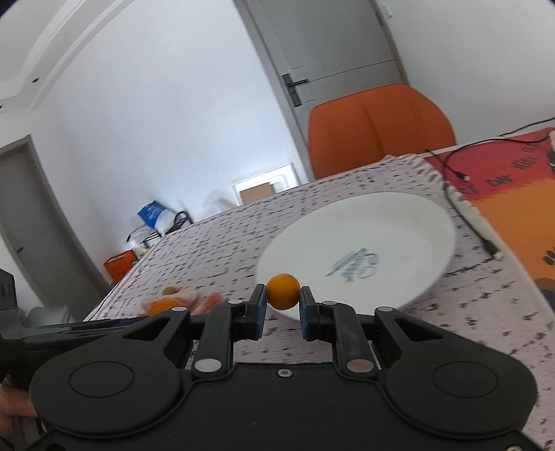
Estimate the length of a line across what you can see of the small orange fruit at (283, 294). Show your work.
Actual size ≈ 2.0 cm
Endpoints: (281, 274), (285, 310)
Size in pixels = √((285 - 281)² + (310 - 274)²) = 36 px
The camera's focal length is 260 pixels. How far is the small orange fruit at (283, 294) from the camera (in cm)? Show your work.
Distance from the camera = focal length · actual size / size in pixels = 260 · 2.0 / 36 = 14.4 cm
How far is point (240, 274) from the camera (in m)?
0.343
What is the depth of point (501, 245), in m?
0.185
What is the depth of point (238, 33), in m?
1.348
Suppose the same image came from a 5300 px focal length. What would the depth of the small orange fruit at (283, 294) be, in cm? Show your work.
Distance from the camera = focal length · actual size / size in pixels = 5300 · 2.0 / 36 = 294.4 cm
